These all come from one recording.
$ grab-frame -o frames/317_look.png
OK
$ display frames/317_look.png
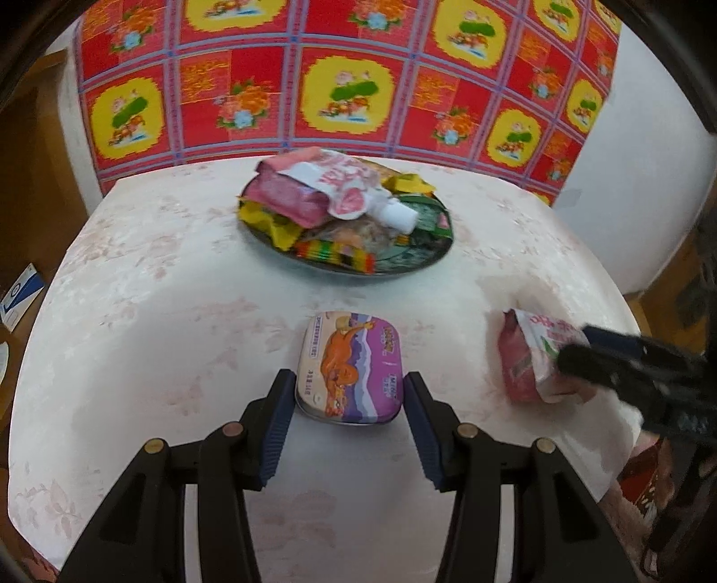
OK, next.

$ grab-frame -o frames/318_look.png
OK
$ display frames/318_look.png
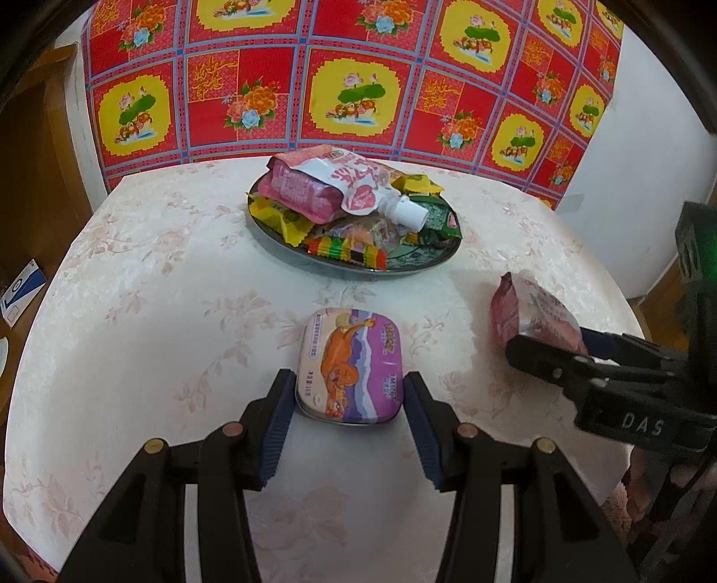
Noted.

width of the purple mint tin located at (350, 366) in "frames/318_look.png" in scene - 1.9 inches
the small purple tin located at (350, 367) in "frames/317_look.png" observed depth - 4.7 inches
